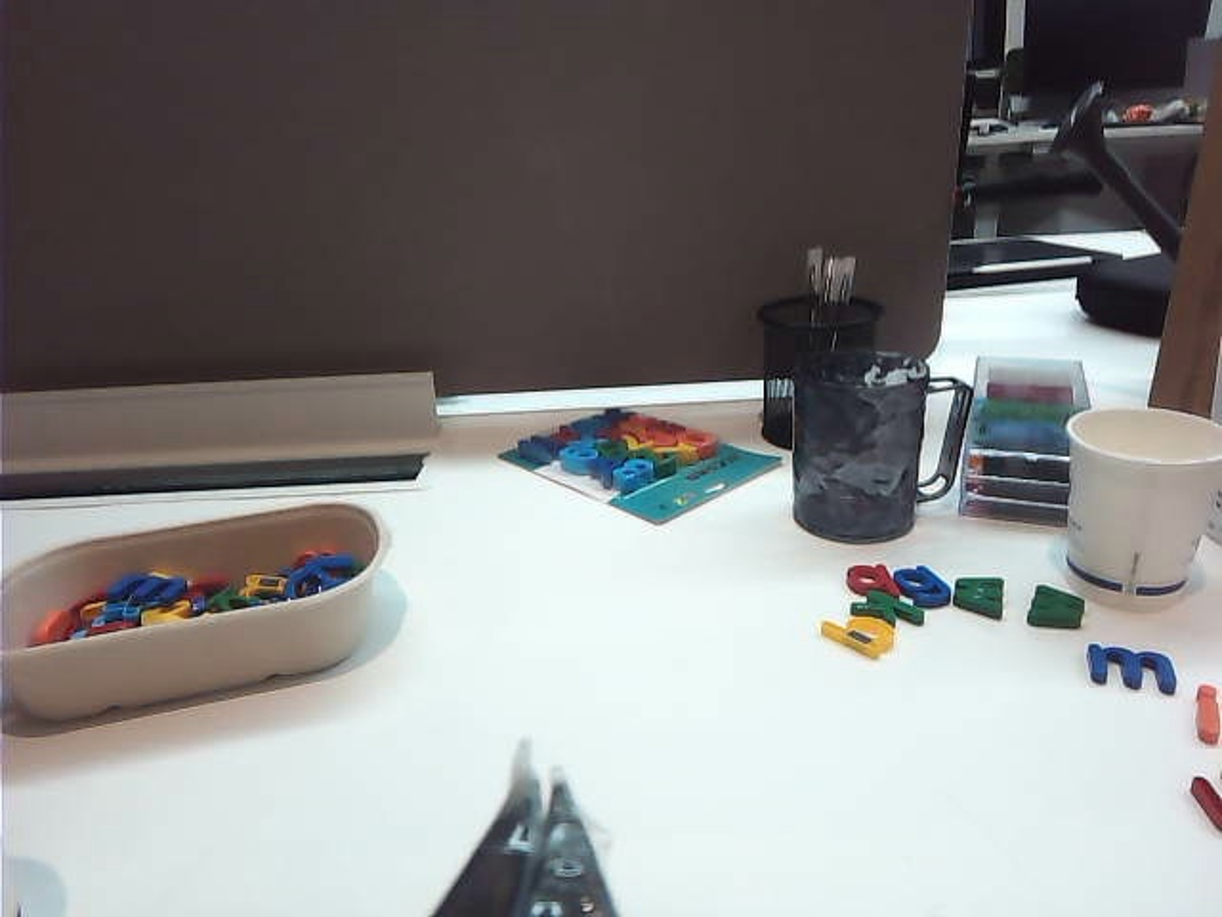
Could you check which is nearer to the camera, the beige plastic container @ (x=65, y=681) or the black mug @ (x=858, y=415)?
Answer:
The beige plastic container.
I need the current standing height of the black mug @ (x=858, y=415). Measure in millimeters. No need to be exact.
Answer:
Approx. 94 millimeters.
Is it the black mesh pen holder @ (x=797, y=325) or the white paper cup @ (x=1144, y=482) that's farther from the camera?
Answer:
The black mesh pen holder.
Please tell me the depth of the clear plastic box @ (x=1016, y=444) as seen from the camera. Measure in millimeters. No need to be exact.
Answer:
Approx. 537 millimeters.
